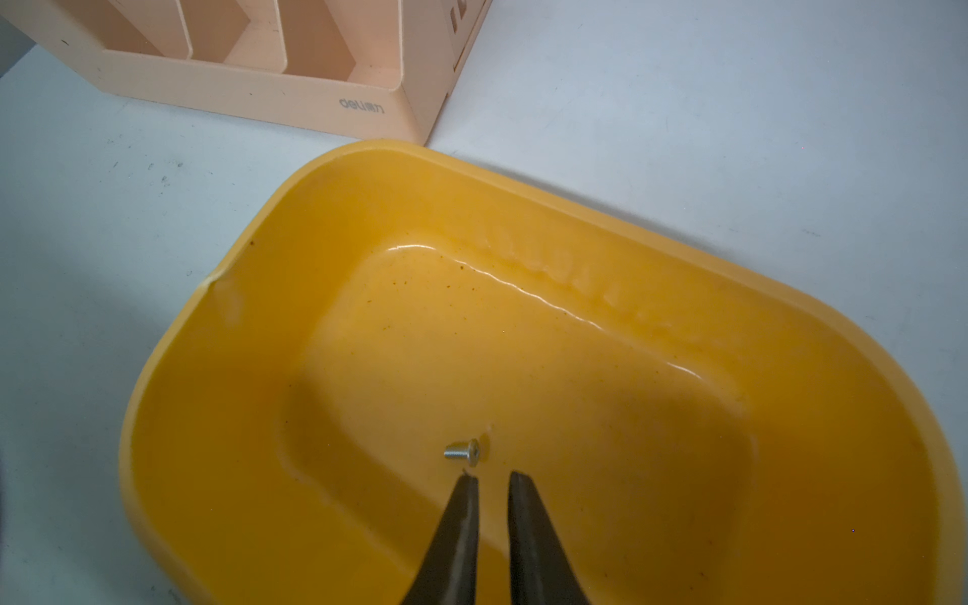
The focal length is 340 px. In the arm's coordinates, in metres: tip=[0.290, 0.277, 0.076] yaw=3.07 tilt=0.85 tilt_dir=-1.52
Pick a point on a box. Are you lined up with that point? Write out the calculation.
Box: pixel (367, 220)
Where the gripper would land, going straight down: (507, 475)
Error right in the image ~ -0.075 m
Error up in the image ~ 0.121 m
Image right, in the arm's axes = (cos(yaw), sin(yaw)) = (cos(3.07), sin(3.07)) = (-0.997, 0.072)
Image up, in the arm's axes = (-sin(yaw), cos(yaw)) = (-0.072, -0.997)
Move = error right * image right + error up * image up = -0.075 * (-0.997, 0.072) + 0.121 * (-0.072, -0.997) = (0.066, -0.126) m
New position = tip + move = (0.290, 0.277) + (0.066, -0.126) = (0.356, 0.151) m
Length of the move = sqrt(0.066**2 + (-0.126)**2) = 0.142 m
Lined up (within 0.02 m)? 0.142 >= 0.02, so no
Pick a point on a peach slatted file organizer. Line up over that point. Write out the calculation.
Peach slatted file organizer: pixel (251, 88)
Where the gripper would land, going straight down: (507, 475)
Error right in the image ~ -0.164 m
Error up in the image ~ 0.218 m
Image right, in the arm's axes = (cos(yaw), sin(yaw)) = (cos(3.07), sin(3.07)) = (-0.997, 0.072)
Image up, in the arm's axes = (-sin(yaw), cos(yaw)) = (-0.072, -0.997)
Move = error right * image right + error up * image up = -0.164 * (-0.997, 0.072) + 0.218 * (-0.072, -0.997) = (0.148, -0.229) m
New position = tip + move = (0.290, 0.277) + (0.148, -0.229) = (0.438, 0.048) m
Length of the move = sqrt(0.148**2 + (-0.229)**2) = 0.273 m
Lined up to begin with (within 0.02 m)? 0.273 >= 0.02, so no
